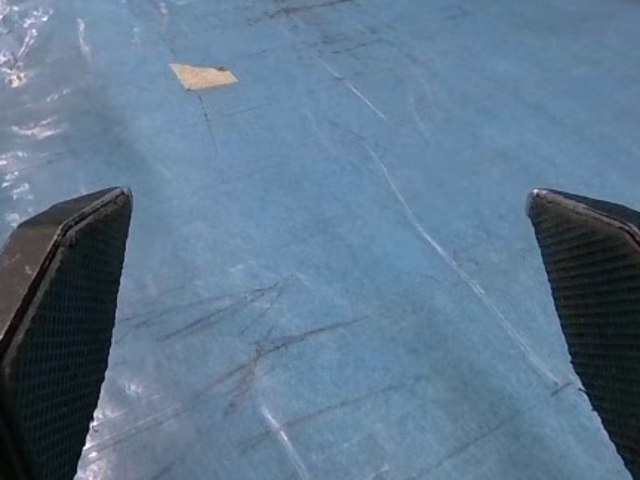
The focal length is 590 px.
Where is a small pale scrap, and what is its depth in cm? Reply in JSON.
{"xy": [193, 77], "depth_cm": 26.5}
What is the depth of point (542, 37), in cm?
29.2
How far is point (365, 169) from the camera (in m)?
0.22
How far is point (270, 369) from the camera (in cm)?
15.5
